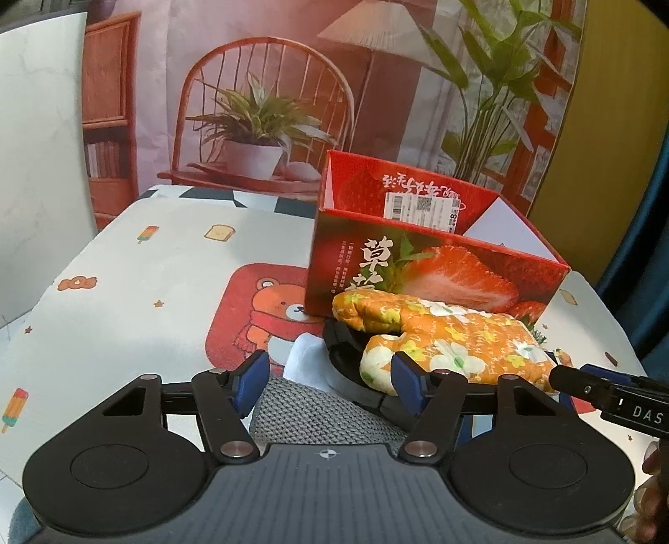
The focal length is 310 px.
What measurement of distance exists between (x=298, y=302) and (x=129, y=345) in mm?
197

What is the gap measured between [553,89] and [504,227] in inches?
18.24

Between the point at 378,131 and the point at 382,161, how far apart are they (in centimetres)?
22.7

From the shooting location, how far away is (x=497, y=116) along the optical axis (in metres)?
0.561

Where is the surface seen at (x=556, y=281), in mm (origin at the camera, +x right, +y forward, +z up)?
(278, 297, -2)

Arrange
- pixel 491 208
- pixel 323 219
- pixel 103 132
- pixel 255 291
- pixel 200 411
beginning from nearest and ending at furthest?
pixel 200 411, pixel 323 219, pixel 255 291, pixel 491 208, pixel 103 132

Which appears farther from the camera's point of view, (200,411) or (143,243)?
(143,243)

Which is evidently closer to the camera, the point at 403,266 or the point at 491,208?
the point at 403,266

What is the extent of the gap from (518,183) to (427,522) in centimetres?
82.5

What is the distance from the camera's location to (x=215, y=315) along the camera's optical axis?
1.057 ft

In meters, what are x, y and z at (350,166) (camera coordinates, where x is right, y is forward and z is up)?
(0.038, 0.457, 0.175)

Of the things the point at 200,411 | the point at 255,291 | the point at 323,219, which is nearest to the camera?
the point at 200,411

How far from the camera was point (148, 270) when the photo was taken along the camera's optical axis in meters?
0.357

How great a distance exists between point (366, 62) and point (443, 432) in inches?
26.63

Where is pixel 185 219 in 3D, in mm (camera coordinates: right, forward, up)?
(-231, 469, 100)

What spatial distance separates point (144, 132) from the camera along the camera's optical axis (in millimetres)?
618

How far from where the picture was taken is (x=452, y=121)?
590mm

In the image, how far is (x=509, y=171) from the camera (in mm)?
638

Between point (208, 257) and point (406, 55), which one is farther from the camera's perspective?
point (406, 55)

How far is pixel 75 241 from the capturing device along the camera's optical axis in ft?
2.867

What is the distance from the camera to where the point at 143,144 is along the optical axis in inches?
25.09

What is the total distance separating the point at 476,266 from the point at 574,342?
28.2 cm

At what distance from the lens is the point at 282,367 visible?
0.939ft
